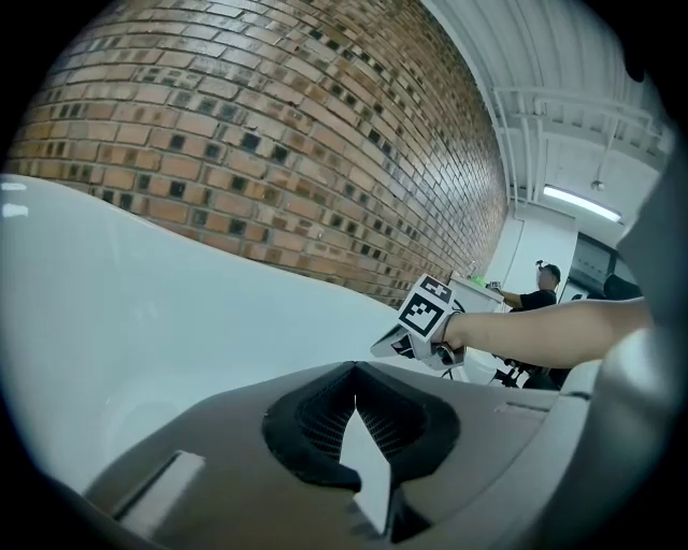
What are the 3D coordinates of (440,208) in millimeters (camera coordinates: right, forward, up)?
(581, 879, 413)

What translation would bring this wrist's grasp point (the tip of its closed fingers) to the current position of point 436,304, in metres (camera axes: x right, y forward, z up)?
(0.126, 0.109, 0.011)

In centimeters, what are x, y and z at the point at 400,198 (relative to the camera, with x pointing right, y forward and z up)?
(24.7, 67.5, 35.2)

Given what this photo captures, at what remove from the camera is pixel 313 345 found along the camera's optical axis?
0.600 metres

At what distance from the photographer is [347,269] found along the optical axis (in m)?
0.678

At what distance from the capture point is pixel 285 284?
19.45 inches

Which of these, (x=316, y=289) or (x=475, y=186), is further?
(x=475, y=186)

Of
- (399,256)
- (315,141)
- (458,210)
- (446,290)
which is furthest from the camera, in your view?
(458,210)

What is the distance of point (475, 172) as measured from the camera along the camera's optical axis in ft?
3.273

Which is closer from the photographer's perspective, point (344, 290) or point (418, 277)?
point (344, 290)

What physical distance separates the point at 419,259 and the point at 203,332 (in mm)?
1076

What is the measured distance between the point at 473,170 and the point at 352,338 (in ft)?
4.999

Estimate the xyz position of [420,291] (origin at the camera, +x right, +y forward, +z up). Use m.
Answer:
(0.113, 0.232, -0.024)

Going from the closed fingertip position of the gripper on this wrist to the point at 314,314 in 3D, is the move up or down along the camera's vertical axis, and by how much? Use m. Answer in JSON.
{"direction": "down", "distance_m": 0.087}

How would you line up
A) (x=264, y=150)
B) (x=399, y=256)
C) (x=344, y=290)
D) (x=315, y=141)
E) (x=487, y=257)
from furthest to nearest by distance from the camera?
(x=487, y=257), (x=399, y=256), (x=344, y=290), (x=315, y=141), (x=264, y=150)

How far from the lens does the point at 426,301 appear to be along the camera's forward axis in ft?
0.742

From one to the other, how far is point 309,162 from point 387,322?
0.617 m

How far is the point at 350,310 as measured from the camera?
632mm

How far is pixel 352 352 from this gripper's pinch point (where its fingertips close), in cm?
58.7

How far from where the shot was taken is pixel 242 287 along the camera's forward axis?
1.378 ft

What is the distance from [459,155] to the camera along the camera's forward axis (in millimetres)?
798

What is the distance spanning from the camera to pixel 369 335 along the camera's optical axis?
24.58 inches

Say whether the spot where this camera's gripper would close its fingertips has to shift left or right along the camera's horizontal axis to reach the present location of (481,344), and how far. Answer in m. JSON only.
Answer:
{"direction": "right", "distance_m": 0.211}

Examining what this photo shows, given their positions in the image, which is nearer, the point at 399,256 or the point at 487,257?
the point at 399,256

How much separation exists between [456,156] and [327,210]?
0.983 meters

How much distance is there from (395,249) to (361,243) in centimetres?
22.2

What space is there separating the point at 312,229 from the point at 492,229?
8.520 ft
